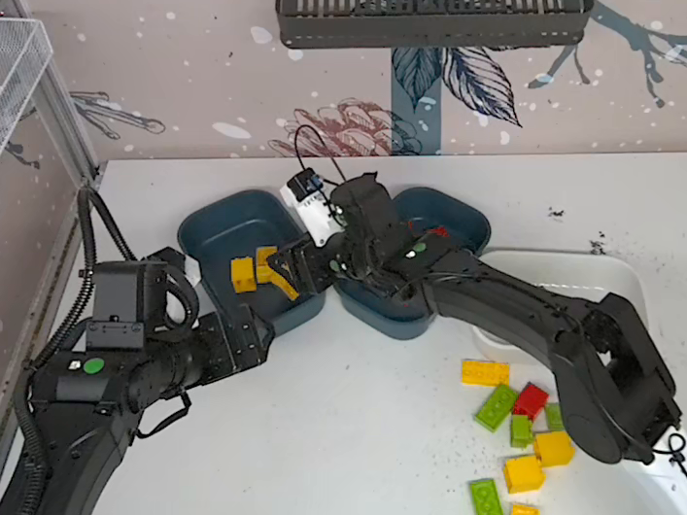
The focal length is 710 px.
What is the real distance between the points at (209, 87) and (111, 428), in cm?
75.5
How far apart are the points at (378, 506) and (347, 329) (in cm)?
25.3
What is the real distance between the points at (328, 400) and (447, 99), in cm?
55.2
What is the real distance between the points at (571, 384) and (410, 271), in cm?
21.5
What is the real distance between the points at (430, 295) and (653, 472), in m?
0.267
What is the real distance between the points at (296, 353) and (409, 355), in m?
0.161
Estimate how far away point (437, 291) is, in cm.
73.7
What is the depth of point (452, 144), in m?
1.282
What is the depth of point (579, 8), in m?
0.947
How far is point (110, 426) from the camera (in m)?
0.526
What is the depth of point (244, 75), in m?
1.163
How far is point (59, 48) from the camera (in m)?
1.093
